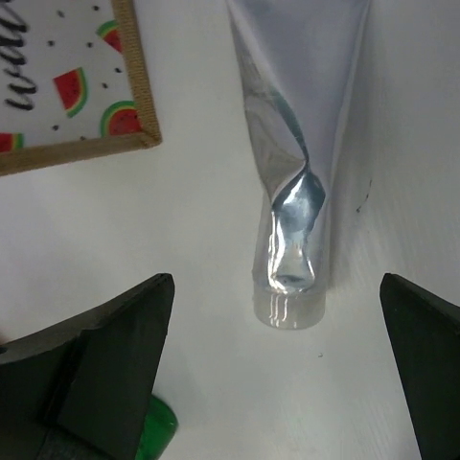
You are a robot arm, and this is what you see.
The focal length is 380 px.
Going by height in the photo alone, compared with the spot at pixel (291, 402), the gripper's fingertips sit higher.
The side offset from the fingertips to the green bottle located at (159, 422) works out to 11.9cm to the left.
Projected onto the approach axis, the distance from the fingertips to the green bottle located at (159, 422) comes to 1.6cm.
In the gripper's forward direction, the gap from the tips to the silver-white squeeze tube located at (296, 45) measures 13.0cm.
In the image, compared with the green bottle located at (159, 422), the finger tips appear higher.
